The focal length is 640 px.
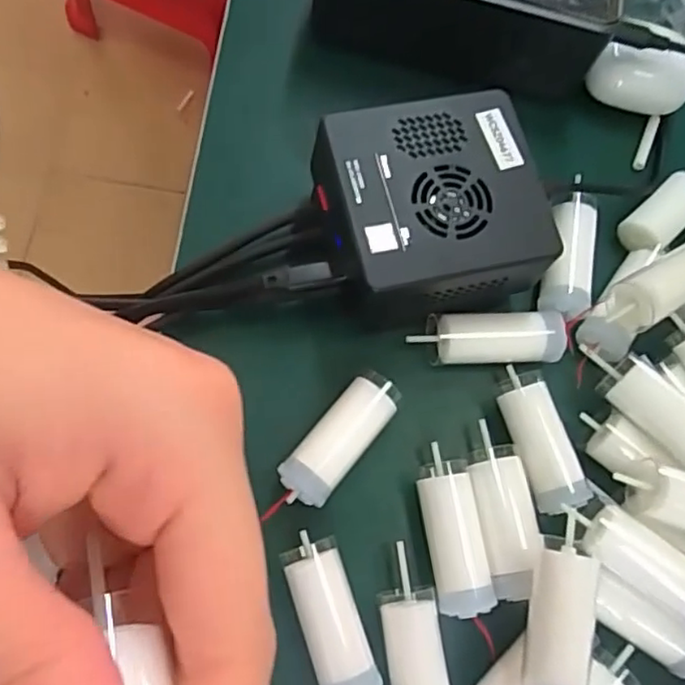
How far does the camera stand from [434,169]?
0.238 m

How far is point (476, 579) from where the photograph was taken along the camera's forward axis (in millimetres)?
226

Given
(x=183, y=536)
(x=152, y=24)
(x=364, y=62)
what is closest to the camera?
(x=183, y=536)

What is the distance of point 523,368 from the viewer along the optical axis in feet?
0.870

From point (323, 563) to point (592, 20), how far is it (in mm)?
242

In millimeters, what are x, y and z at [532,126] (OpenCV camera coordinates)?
(94, -108, 320)

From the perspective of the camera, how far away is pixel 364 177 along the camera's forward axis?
0.766ft

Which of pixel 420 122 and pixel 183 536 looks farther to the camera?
pixel 420 122

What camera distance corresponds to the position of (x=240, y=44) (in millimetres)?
307

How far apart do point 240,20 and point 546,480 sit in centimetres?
25.3

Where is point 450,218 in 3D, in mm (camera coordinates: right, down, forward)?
(39, -45, 233)

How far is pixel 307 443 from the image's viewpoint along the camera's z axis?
0.236 meters

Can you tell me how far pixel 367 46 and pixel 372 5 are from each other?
0.071ft

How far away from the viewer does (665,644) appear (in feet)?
0.751

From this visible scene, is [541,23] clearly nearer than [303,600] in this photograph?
No

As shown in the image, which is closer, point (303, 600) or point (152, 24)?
point (303, 600)

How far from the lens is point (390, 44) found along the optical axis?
0.959 ft

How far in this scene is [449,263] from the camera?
0.745 ft

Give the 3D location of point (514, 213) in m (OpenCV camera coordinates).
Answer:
(0.063, -0.047, 0.235)

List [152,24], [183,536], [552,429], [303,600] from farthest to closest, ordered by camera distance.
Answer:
[152,24] > [552,429] > [303,600] > [183,536]

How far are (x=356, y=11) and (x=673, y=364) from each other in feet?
0.658

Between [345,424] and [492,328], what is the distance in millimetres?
72

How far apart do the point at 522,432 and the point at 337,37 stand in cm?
19.4
